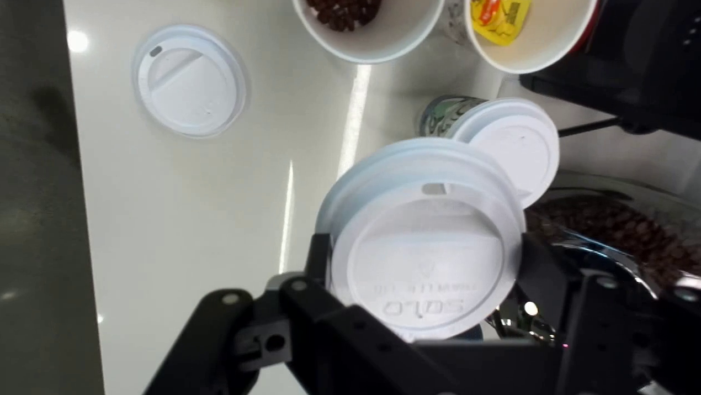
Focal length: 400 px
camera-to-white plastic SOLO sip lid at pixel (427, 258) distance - 16 cm
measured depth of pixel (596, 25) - 31 cm
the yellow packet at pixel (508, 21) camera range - 33 cm
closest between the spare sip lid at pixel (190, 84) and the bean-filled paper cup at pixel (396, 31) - the bean-filled paper cup
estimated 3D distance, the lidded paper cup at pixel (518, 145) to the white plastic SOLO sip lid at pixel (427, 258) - 17 cm
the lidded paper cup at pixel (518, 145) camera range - 29 cm
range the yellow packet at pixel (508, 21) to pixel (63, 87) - 123 cm
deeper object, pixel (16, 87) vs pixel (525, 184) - pixel (16, 87)
